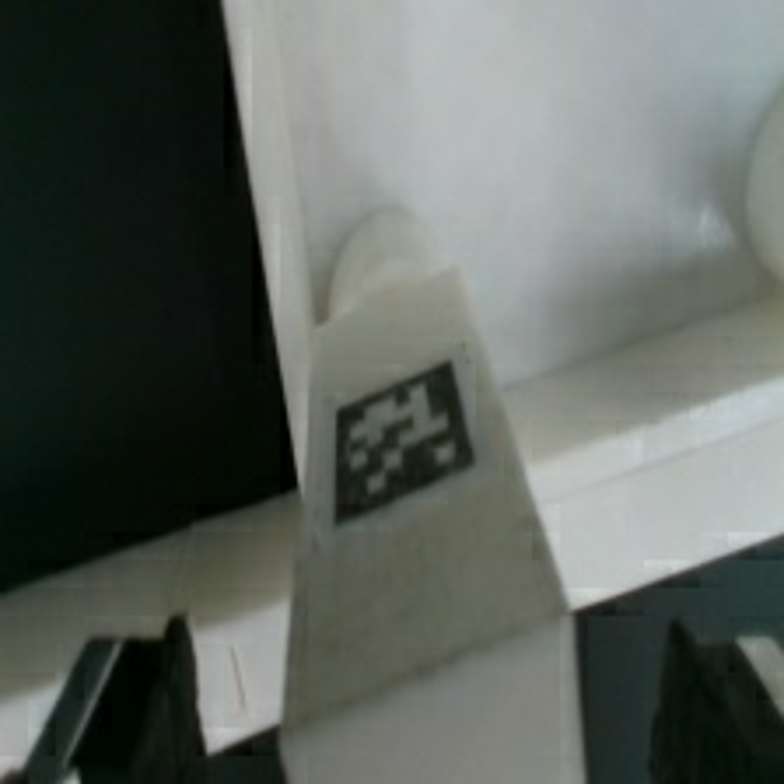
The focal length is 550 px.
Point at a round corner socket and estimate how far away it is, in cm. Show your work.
Pixel: (390, 250)
Edges: (334, 275), (430, 231)
Size in the image = √((430 − 334)² + (275 − 231)²) = 106 px
Real size ≈ 2.5 cm
Distance from the camera = focal length × real size ÷ size in the image = 550 × 2.5 ÷ 106 = 13.0 cm
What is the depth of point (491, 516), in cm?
6.8
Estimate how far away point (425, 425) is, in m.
0.08
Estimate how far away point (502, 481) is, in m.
0.07
